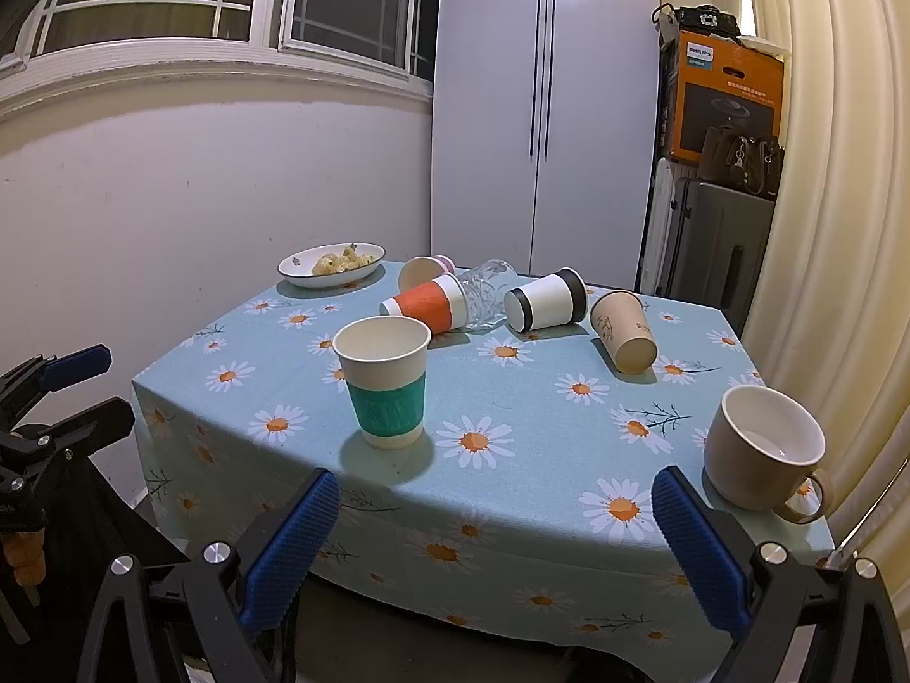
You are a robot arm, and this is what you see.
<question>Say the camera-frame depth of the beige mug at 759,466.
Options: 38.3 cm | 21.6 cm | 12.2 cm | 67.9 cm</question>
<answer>21.6 cm</answer>
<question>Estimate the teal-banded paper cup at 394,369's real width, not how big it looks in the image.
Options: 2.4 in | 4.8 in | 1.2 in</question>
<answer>2.4 in</answer>
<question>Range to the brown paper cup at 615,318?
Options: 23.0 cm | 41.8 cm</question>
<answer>41.8 cm</answer>
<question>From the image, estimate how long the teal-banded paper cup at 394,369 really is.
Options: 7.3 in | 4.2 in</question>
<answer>4.2 in</answer>
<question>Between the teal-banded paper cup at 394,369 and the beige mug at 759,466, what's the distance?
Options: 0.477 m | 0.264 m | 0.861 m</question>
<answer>0.264 m</answer>
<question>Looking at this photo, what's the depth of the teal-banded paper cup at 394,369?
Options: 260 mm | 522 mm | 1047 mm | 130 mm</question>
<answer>260 mm</answer>
